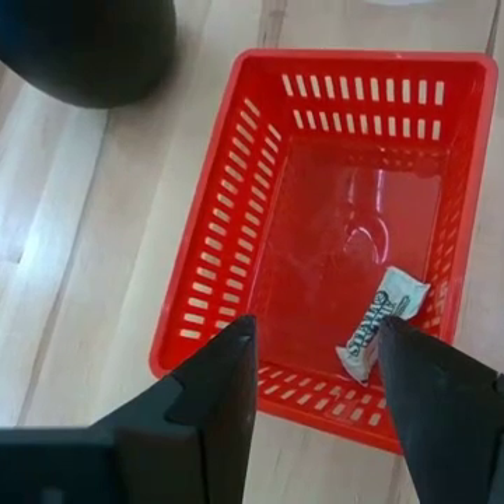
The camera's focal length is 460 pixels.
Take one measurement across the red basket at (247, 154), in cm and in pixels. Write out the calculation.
Physical size: about 15.1 cm
Opposite edges: (282, 415), (384, 51)
Size in the image = sqrt((384 - 282)^2 + (415 - 51)^2) = 378 px
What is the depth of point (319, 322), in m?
0.22
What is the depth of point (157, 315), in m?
0.25
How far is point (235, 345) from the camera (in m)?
0.09
